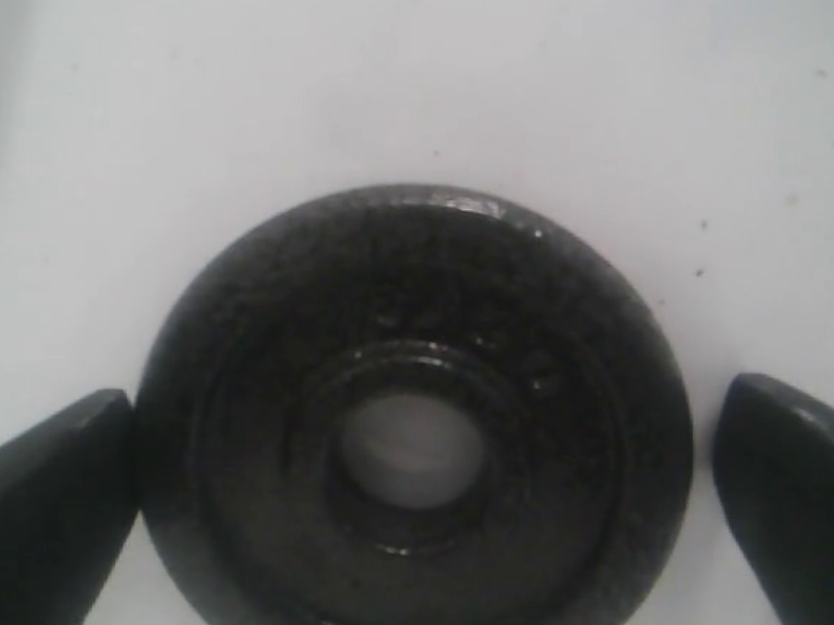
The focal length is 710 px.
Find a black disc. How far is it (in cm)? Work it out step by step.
Position in the image: (442, 294)
Opposite edges: (137, 434), (690, 434)
Size in pixels = 690 − 137 = 553 px
True size ≈ 9.5 cm
Distance = focal length × true size / size in pixels = 710 × 9.5 / 553 = 12.2 cm
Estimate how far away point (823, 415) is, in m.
0.10
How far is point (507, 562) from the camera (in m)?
0.13
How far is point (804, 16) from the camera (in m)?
0.12
